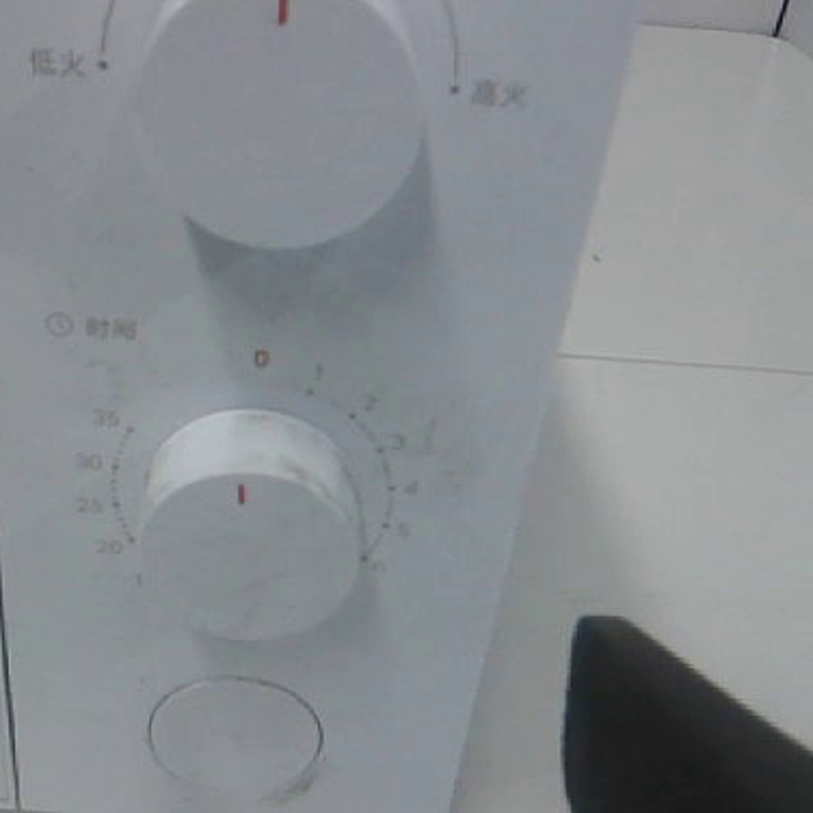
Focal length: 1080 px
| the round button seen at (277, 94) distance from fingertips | 7.2 cm |
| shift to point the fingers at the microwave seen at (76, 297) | left by 2.8 cm, then up by 2.8 cm |
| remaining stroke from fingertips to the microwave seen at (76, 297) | 6.3 cm |
